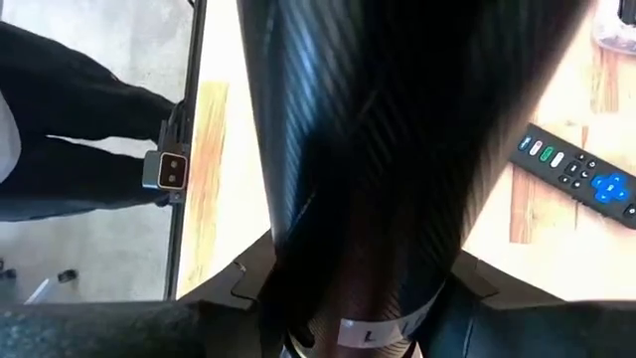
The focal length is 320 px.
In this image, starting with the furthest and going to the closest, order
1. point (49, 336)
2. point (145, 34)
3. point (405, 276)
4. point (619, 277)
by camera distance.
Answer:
point (145, 34) > point (619, 277) > point (405, 276) > point (49, 336)

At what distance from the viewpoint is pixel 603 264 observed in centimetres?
29.9

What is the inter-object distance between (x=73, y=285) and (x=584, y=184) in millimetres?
1778

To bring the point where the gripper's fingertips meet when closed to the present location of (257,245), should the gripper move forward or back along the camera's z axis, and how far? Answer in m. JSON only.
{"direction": "back", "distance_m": 0.026}

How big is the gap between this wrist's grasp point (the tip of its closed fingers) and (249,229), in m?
0.311

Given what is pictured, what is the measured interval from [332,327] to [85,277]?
66.68 inches

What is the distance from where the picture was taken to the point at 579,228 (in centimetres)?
30.6

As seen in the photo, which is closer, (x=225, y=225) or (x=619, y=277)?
(x=619, y=277)

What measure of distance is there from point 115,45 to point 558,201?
174.5 cm

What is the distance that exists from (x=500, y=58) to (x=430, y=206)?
24 mm

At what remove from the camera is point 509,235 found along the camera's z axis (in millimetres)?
323

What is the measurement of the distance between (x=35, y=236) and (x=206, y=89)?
5.270ft

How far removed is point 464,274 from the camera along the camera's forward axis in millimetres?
66

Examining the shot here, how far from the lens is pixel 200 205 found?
424 millimetres

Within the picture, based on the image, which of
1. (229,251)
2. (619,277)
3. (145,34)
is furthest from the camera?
(145,34)

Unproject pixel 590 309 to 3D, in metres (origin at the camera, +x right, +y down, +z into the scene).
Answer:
(0.032, 0.015, 0.037)

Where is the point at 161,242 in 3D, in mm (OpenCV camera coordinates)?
(-619, 253, 1285)

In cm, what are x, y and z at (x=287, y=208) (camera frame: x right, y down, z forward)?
(-0.5, 0.5, 6.0)

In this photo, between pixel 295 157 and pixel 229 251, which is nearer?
pixel 295 157

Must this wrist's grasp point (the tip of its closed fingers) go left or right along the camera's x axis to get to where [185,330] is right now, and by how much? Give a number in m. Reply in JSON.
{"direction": "left", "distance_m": 0.024}

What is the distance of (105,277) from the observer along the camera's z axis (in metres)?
1.351

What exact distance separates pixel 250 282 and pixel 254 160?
13.90 inches

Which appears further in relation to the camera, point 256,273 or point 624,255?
point 624,255

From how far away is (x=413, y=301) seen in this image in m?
0.067

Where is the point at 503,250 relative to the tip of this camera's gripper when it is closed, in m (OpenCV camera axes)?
(0.180, 0.053, 0.214)

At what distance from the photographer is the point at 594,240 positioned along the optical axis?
30.2cm

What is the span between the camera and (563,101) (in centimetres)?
31.7
